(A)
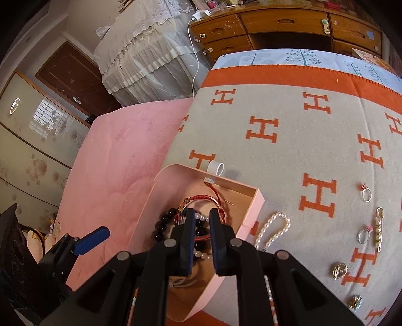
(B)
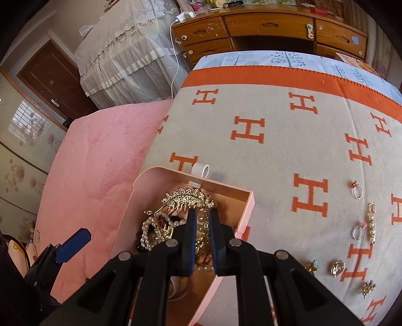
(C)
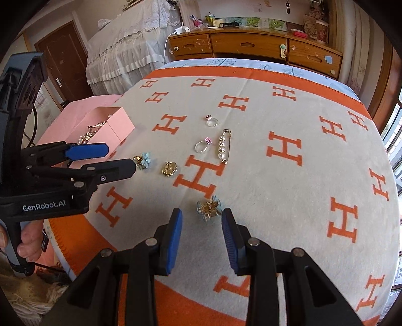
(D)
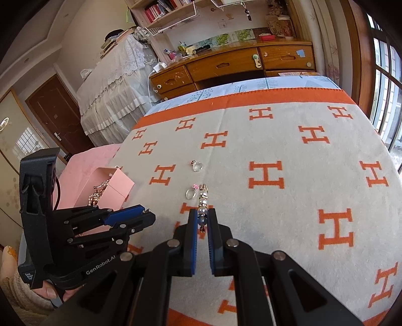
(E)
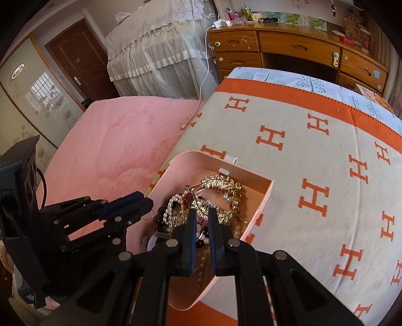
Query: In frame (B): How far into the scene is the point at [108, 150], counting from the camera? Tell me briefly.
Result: 22.0 inches, roughly.
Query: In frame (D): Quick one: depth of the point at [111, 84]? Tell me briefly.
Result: The camera is 44.3 inches from the point at [111, 84].
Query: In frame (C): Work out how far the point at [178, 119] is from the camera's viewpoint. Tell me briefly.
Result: The point at [178, 119] sits about 9.2 inches away.
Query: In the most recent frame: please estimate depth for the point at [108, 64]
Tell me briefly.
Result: I'd say 54.3 inches.
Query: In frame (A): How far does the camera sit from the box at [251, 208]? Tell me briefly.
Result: That's 5.1 inches.
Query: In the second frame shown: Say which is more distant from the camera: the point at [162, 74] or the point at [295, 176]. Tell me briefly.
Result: The point at [162, 74].
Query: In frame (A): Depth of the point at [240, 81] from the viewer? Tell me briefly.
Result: Estimated at 10.5 inches.
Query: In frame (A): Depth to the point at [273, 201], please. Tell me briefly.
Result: 6.4 inches, roughly.
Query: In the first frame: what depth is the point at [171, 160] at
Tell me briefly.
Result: Around 10.7 inches.
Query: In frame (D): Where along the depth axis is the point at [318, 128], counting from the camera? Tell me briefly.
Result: 7.5 inches.
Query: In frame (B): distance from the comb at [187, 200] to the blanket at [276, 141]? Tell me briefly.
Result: Best guess: 5.3 inches.
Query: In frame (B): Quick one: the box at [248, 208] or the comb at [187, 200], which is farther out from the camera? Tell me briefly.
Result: The comb, it's more distant.
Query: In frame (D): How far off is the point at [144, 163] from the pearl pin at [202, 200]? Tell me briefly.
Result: Somewhere around 8.7 inches.
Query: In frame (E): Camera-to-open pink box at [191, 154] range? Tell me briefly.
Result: Somewhere near 8.2 inches.
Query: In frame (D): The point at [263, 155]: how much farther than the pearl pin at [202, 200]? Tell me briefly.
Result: Depth difference is 2.7 inches.
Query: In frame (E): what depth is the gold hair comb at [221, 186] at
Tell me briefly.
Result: Around 8.0 inches.
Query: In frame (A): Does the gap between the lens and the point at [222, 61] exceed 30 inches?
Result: no
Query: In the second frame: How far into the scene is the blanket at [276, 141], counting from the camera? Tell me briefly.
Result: That's 7.1 inches.
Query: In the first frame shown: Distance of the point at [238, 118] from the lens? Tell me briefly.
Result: It's 9.2 inches away.
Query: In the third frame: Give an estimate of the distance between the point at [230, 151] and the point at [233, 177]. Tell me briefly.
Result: roughly 1.4 inches
